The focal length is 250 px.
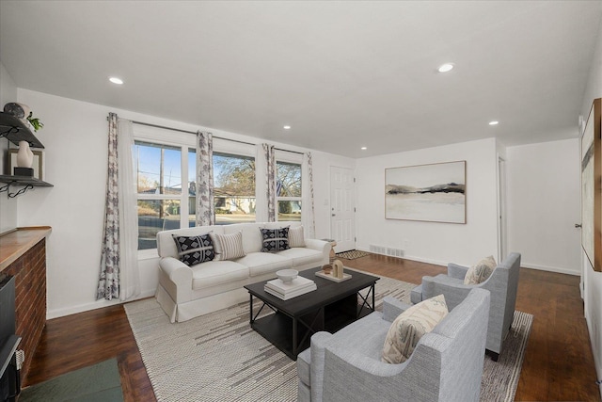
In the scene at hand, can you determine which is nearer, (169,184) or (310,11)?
(310,11)

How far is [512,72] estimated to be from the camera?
221cm

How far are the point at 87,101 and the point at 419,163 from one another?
5522 millimetres

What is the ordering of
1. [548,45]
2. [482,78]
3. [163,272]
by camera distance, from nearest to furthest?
[548,45]
[482,78]
[163,272]

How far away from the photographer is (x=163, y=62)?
82.4 inches

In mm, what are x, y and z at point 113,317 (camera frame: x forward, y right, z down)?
(2746, -2056, 1278)

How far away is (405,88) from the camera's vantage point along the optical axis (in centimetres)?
254

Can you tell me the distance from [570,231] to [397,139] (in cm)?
335

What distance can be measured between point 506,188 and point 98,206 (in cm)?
680

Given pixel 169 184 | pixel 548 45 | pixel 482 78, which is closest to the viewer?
pixel 548 45

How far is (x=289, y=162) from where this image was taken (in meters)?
5.15

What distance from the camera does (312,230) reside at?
532 cm

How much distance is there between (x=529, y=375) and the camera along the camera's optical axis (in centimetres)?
185

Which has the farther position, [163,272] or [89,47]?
[163,272]

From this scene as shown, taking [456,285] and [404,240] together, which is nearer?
[456,285]

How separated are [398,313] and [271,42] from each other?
210 centimetres

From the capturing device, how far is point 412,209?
17.7 ft

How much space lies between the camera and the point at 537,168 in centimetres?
468

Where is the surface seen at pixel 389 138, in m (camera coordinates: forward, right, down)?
(4.50, 1.60, -1.11)

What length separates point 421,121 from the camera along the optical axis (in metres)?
3.57

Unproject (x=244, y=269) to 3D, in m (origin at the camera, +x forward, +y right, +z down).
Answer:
(3.05, -0.69, 0.84)

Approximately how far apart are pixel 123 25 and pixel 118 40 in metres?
0.19

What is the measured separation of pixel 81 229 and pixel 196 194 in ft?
4.53
